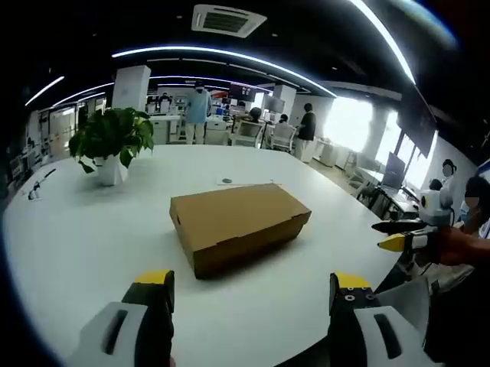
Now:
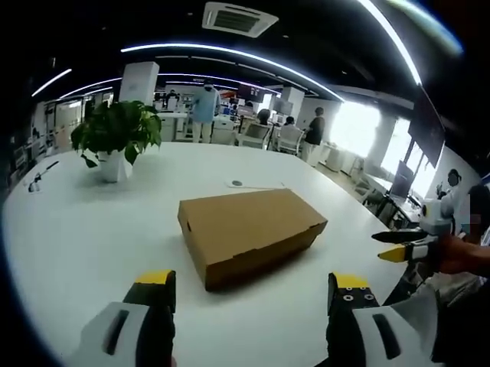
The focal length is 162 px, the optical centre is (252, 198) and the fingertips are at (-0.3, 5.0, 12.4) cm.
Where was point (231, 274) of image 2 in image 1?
[219, 261]
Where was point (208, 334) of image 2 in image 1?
[199, 318]
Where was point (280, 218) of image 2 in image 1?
[264, 209]
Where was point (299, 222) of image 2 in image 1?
[284, 213]
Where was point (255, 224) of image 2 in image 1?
[239, 215]
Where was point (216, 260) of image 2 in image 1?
[201, 247]
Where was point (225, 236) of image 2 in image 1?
[211, 227]
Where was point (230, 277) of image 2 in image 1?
[218, 265]
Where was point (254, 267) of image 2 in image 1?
[240, 254]
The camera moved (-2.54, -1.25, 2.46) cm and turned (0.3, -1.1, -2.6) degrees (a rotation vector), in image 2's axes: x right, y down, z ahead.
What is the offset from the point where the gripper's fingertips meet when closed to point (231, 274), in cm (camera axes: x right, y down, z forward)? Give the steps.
Same point in image 1: (219, 261)
Lens distortion: too large to triangulate
Depth ≈ 25.0 cm
Right of the camera ≈ -3.6 cm
Down from the camera ≈ 12.8 cm
Offset = (right, down, depth) − fingertips = (-3.6, 12.8, 25.0) − (-0.3, 5.0, 12.4) = (-3.3, 7.8, 12.6) cm
Would the fingertips close on that exact spot? no
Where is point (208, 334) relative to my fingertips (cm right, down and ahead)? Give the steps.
Same point in image 1: (199, 318)
Lens distortion: too large to triangulate
Depth ≈ 17.5 cm
Right of the camera ≈ -6.7 cm
Down from the camera ≈ 20.7 cm
Offset = (right, down, depth) − fingertips = (-6.7, 20.7, 17.5) − (-0.3, 5.0, 12.4) = (-6.4, 15.7, 5.1) cm
Would the fingertips close on that exact spot? no
